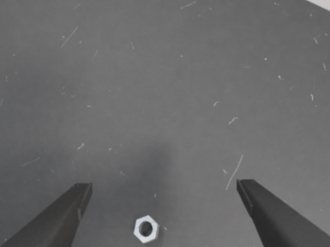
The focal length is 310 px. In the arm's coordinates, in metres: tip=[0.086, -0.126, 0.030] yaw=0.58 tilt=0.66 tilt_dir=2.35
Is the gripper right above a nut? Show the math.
Nut: pixel (139, 229)
Going straight down, the gripper lands at: (188, 210)
Error right in the picture ≈ -0.037 m
Error up in the picture ≈ -0.012 m
Picture right, in the arm's axes = (cos(yaw), sin(yaw)) = (cos(0.58), sin(0.58)) = (0.836, 0.548)
Picture up, in the arm's axes = (-sin(yaw), cos(yaw)) = (-0.548, 0.836)
Move = error right × picture right + error up × picture up = -0.037 × (0.836, 0.548) + (-0.012) × (-0.548, 0.836) = (-0.024, -0.030) m
Target = tip + move = (0.086, -0.126) + (-0.024, -0.030) = (0.062, -0.156) m
Distance to move = √((-0.024)² + (-0.030)²) = 0.038 m
Lined up (within 0.02 m)? 0.038 ≥ 0.02, so no
